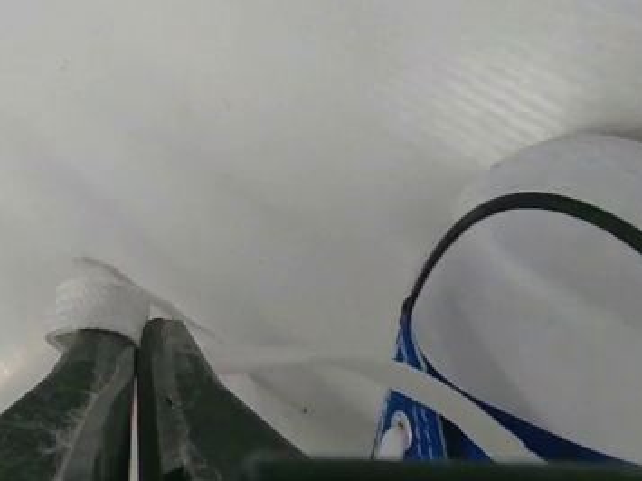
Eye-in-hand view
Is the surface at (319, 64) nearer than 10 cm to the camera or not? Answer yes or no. no
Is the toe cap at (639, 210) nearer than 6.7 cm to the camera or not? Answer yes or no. no
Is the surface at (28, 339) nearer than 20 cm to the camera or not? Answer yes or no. no
